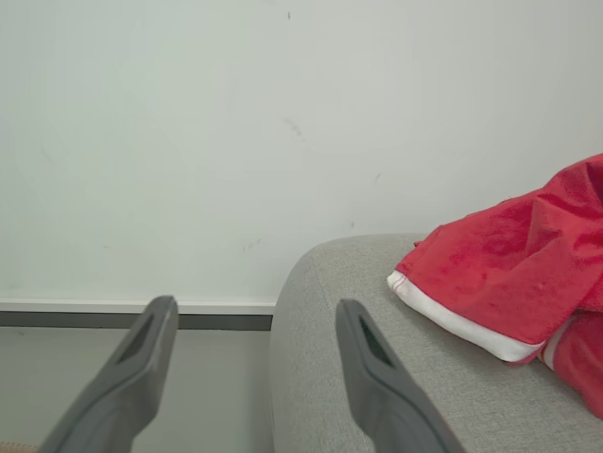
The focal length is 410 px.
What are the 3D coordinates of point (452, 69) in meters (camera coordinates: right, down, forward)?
(0.238, -0.249, 0.707)

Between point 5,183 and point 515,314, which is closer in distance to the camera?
point 515,314

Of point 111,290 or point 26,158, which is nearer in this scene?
point 26,158

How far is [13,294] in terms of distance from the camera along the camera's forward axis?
763 millimetres

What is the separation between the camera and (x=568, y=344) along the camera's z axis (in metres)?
0.269

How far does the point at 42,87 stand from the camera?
2.090ft

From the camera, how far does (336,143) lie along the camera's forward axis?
28.86 inches

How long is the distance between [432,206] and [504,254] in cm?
49.5

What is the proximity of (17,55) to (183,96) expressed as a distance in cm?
26.0

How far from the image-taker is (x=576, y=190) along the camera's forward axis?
0.280 metres

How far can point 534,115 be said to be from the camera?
0.752 metres

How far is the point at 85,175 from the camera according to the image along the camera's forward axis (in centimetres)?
69.6

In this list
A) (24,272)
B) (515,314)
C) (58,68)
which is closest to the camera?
(515,314)

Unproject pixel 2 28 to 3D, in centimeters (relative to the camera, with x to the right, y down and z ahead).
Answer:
(-45.3, -30.2, 60.0)

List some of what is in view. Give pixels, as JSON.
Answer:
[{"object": "seat", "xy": [477, 450]}]

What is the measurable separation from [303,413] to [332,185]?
0.487 m

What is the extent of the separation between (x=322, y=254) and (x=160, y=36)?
424mm

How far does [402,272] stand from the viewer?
1.231 ft
